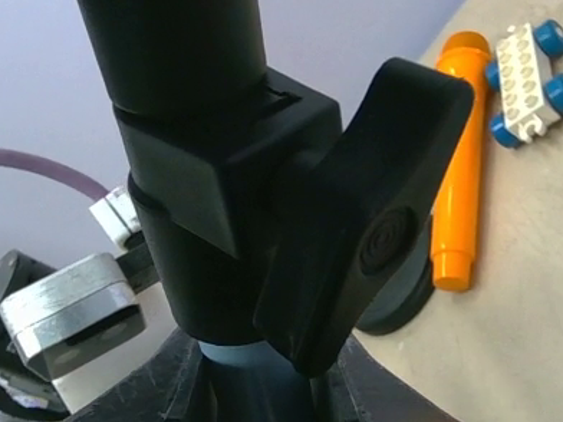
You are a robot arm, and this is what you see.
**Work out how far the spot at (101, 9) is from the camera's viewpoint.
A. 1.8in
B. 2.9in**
B.

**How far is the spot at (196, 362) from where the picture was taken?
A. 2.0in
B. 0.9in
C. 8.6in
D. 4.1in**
D.

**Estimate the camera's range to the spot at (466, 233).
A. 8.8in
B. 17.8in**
B.

